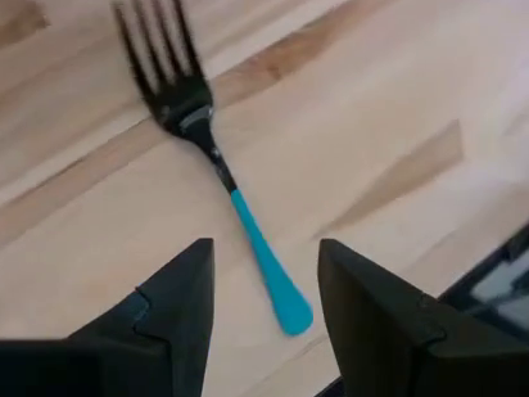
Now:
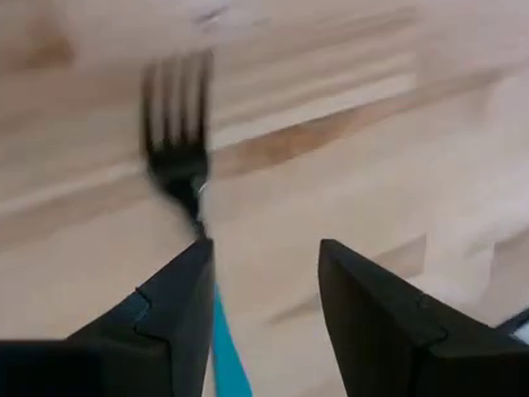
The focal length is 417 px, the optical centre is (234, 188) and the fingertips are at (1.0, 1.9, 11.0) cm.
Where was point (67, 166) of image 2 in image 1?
[73, 127]
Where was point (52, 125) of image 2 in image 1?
[45, 91]
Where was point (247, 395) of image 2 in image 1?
[306, 315]
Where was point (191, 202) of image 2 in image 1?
[205, 137]
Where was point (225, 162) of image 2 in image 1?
[228, 88]
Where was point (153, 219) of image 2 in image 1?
[171, 161]
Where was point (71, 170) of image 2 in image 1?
[78, 130]
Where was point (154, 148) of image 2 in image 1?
[153, 90]
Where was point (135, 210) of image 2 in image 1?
[151, 156]
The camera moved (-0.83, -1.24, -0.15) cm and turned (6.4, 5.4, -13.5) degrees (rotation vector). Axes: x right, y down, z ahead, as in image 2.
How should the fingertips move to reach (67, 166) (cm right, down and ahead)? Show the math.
In image 1: (73, 127)
Lens distortion: small
With the camera's turn undone = (73, 127) rotated by (-6.4, -5.4, 13.5) degrees = (43, 131)
Parallax in y = 131 − 166 = -35 px
Pixels from centre = 131 − 188 = -57 px
Depth = (focal length × move down − pixels from centre × move ahead) / parallax = (417 × (-1.24) − (-57) × (-0.15)) / (-35) = (-517.08 − 8.55) / (-35) = -525.63 / (-35) = 15.0 cm
Right of the camera = (x − centre x) × depth / focal length = (67 − 234) × 15.0 / 417 = -6.0 cm
Down from the camera = (y − centre y) × depth / focal length = (166 − 188) × 15.0 / 417 = -0.8 cm
From the fingertips = (right, down, depth) − fingertips = (-6.0, -0.8, 15.0) − (1.0, 1.9, 11.0) = (-7.0, -2.7, 4.0) cm
Between the fingers? no
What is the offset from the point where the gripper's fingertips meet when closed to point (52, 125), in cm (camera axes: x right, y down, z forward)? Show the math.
In image 1: (45, 91)
Lens distortion: small
With the camera's turn undone = (45, 91) rotated by (-6.4, -5.4, 13.5) degrees = (25, 89)
Parallax in y = 89 − 125 = -36 px
Pixels from centre = 89 − 188 = -99 px
Depth = (focal length × move down − pixels from centre × move ahead) / parallax = (417 × (-1.24) − (-99) × (-0.15)) / (-36) = (-517.08 − 14.85) / (-36) = -531.93 / (-36) = 14.8 cm
Right of the camera = (x − centre x) × depth / focal length = (52 − 234) × 14.8 / 417 = -6.5 cm
Down from the camera = (y − centre y) × depth / focal length = (125 − 188) × 14.8 / 417 = -2.2 cm
From the fingertips = (right, down, depth) − fingertips = (-6.5, -2.2, 14.8) − (1.0, 1.9, 11.0) = (-7.5, -4.1, 3.8) cm
Between the fingers? no
